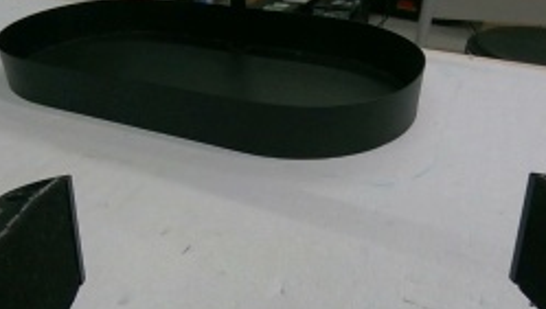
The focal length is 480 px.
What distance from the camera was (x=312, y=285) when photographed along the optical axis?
6.81 inches

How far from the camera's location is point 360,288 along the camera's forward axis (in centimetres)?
17.3

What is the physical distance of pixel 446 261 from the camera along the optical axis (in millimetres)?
186

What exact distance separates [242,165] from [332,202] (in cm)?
5.2

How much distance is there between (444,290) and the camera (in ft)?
0.57

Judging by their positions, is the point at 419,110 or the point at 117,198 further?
the point at 419,110

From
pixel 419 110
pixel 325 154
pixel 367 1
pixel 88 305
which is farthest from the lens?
pixel 367 1

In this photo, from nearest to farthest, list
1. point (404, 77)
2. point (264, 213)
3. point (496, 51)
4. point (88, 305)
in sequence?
1. point (88, 305)
2. point (264, 213)
3. point (404, 77)
4. point (496, 51)

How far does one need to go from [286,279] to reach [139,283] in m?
0.05

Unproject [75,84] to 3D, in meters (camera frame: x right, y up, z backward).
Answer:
(-0.117, 0.042, -0.278)

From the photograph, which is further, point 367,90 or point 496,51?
point 496,51

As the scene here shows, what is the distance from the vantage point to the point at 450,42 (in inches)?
96.58

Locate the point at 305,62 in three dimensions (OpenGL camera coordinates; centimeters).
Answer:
(2.5, 7.0, -37.1)

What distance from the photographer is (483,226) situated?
0.20 metres

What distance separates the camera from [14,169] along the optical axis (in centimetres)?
23.5

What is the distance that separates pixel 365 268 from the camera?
7.17 inches

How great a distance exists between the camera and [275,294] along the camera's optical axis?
16.9cm

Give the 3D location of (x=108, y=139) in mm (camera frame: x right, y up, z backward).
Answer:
(-93, 9, -264)

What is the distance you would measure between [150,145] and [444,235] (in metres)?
0.15

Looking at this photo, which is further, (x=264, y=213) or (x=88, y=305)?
(x=264, y=213)

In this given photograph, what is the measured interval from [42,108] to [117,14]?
5.89 inches

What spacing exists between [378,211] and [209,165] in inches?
3.40

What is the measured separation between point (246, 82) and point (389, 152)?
0.12 meters
